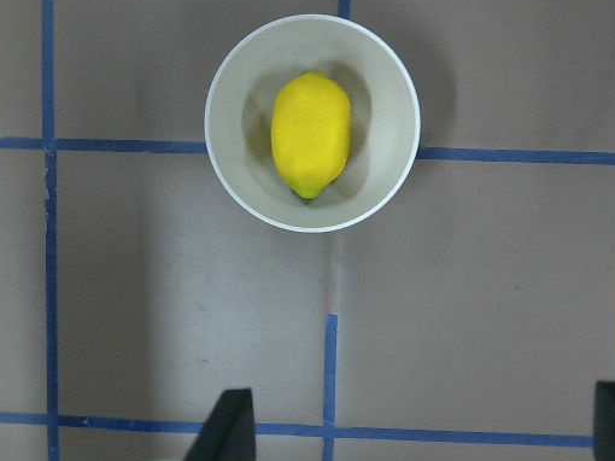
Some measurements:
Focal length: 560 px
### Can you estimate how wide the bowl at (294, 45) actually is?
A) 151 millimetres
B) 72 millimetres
A

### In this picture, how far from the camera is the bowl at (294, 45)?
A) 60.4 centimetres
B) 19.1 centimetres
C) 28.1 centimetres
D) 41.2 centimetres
D

